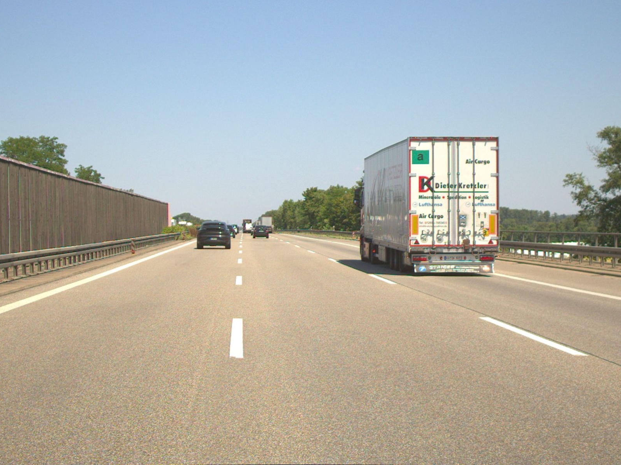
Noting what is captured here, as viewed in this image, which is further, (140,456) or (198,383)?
(198,383)

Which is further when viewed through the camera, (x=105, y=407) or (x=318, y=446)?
(x=105, y=407)

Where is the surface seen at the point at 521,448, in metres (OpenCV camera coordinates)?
(1.43, 1.45, 9.01)

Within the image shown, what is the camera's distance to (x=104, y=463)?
818 centimetres

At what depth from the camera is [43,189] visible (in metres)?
43.6

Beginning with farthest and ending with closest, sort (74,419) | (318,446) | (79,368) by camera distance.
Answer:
1. (79,368)
2. (74,419)
3. (318,446)

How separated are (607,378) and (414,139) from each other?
27.1m

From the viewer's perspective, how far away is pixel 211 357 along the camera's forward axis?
14.7m

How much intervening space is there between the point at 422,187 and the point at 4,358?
23783mm

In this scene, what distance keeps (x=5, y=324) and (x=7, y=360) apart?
16.0ft

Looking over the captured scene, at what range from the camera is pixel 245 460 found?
845 cm

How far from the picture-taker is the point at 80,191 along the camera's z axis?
53.0 metres

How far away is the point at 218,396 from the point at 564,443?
3.41 m

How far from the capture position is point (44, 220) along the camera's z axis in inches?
1721

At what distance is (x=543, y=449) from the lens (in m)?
8.79

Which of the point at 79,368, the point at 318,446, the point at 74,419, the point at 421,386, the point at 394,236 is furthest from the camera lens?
the point at 394,236

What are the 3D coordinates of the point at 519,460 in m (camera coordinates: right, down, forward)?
(1.32, 1.43, 8.41)

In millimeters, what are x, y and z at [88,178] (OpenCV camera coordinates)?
(-9323, -2253, 55678)

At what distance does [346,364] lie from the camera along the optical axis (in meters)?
14.0

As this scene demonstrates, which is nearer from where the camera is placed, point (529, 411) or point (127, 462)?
point (127, 462)

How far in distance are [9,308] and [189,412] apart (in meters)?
12.6

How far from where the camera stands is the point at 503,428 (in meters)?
9.77

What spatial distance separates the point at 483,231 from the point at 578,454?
28.5 m
